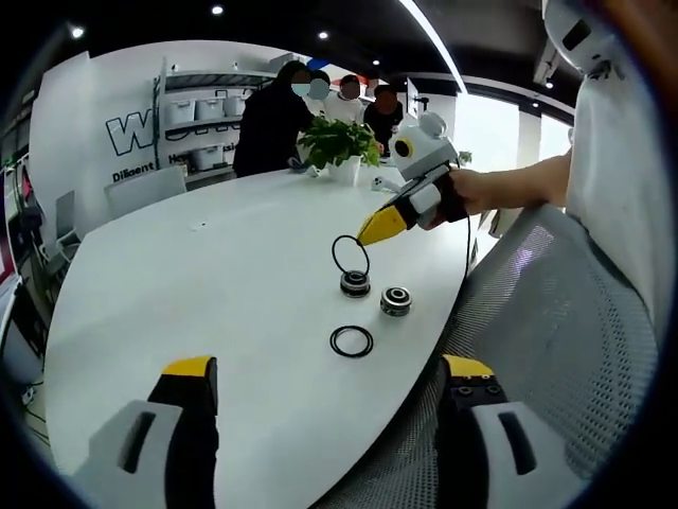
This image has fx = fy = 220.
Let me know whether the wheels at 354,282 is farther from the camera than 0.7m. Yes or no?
no
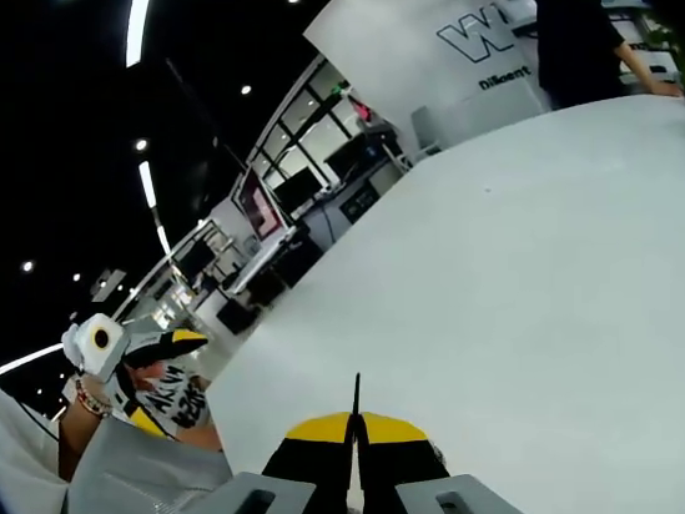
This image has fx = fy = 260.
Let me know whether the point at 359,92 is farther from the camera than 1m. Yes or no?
yes
